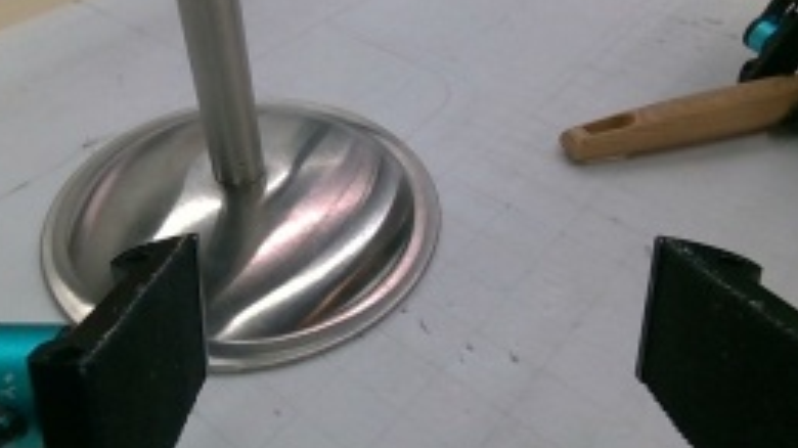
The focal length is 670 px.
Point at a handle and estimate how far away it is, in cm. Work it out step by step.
Location: (689, 118)
Edges: (685, 95), (696, 143)
Size in pixels = √((696 - 685)² + (143 - 95)²) = 49 px
Actual size ≈ 2.1 cm
Depth = focal length · actual size / size in pixels = 670 · 2.1 / 49 = 28.7 cm
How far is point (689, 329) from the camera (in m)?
0.093
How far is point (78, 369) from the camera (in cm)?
6.8
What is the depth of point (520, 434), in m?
0.192
